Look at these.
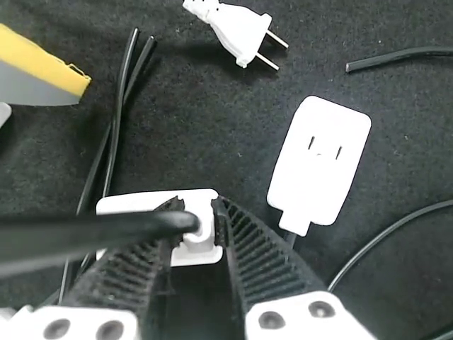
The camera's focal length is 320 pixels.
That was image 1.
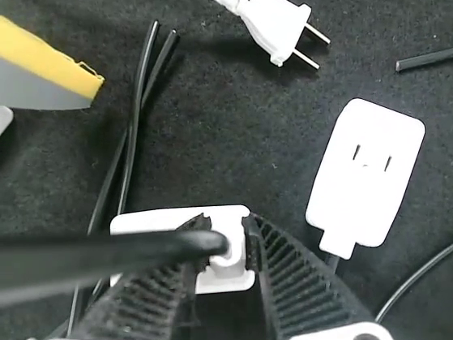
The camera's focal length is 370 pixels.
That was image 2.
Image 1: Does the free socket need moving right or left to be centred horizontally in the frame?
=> left
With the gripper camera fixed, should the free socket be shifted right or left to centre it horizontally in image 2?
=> left
